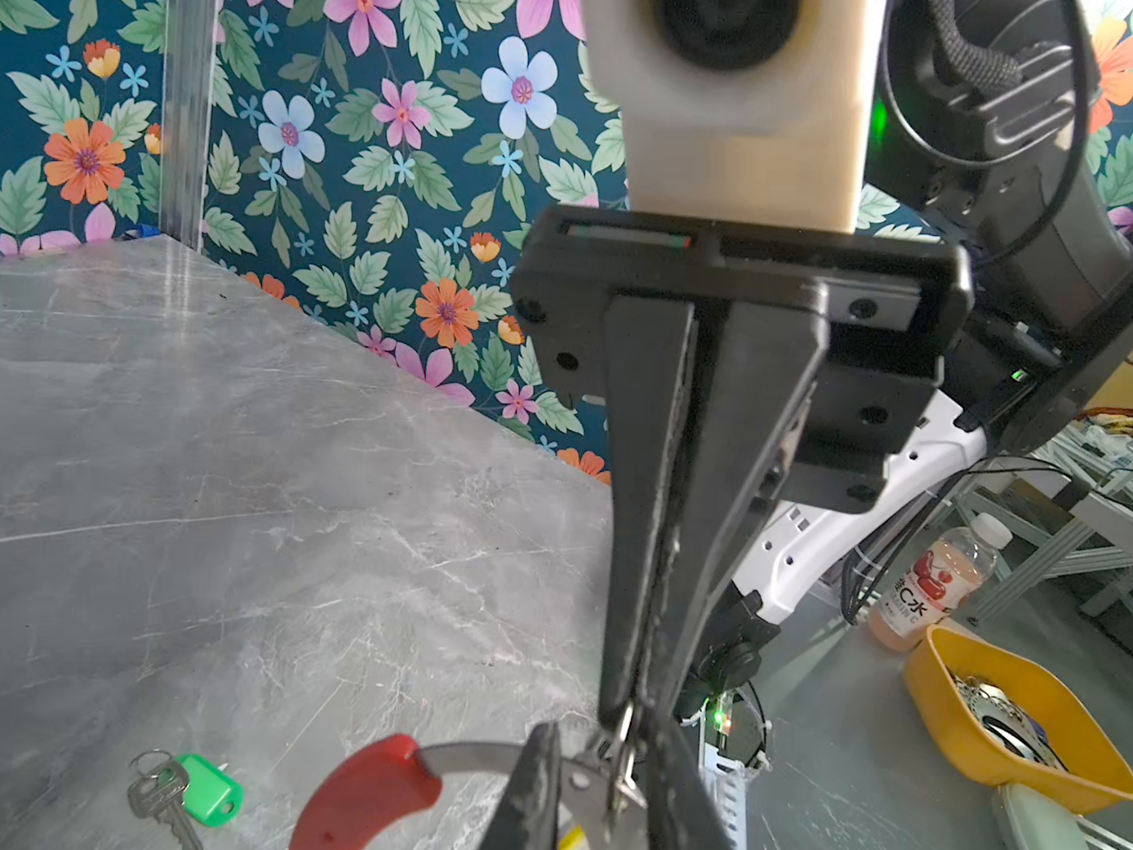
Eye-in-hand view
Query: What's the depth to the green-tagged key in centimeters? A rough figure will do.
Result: Maybe 31 cm.
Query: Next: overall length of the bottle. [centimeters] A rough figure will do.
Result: around 20 cm
